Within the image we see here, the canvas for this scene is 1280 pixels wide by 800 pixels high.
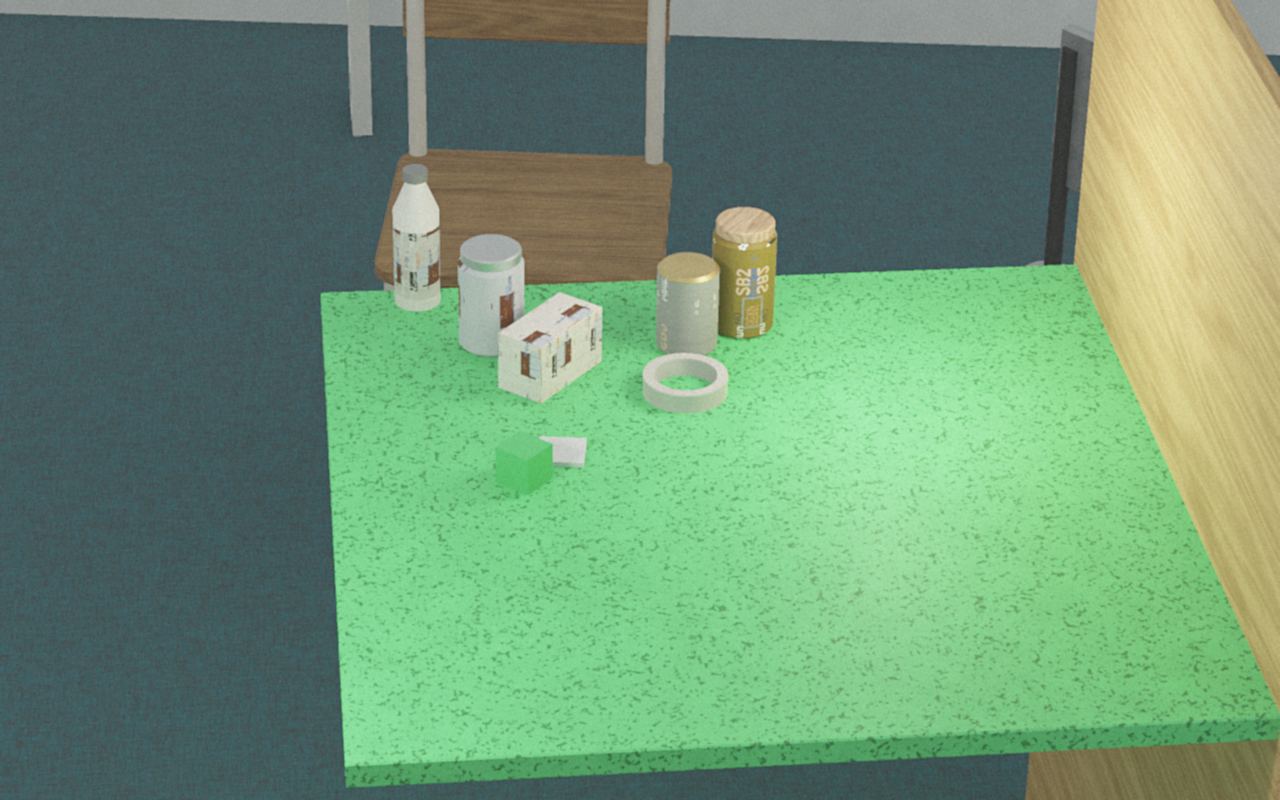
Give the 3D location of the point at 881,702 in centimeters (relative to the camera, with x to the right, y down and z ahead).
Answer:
(24.7, 31.0, 348.9)

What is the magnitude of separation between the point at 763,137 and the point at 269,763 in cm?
217.0

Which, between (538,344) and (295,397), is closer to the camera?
(538,344)

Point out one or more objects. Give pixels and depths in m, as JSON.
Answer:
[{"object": "cube", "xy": [524, 462], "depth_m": 3.802}, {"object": "bottle", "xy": [416, 243], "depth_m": 4.135}]

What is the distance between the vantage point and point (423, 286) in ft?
13.670

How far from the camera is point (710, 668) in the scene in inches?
139.23

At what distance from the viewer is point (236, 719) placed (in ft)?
16.148

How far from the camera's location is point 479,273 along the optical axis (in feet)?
13.217

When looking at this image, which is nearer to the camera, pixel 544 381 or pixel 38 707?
pixel 544 381

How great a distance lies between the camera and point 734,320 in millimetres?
4116

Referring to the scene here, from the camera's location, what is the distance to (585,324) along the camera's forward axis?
4.024 meters

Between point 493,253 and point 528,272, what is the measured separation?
1.100 metres

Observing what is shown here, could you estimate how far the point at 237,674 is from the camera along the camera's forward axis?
16.465ft

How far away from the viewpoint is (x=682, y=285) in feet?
13.241

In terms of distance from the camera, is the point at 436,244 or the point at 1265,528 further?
the point at 436,244

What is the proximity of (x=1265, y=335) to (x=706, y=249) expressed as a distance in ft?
9.068

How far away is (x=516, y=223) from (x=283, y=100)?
5.066 ft

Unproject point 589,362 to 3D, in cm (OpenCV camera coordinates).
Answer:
(-6.0, -4.5, 405.9)
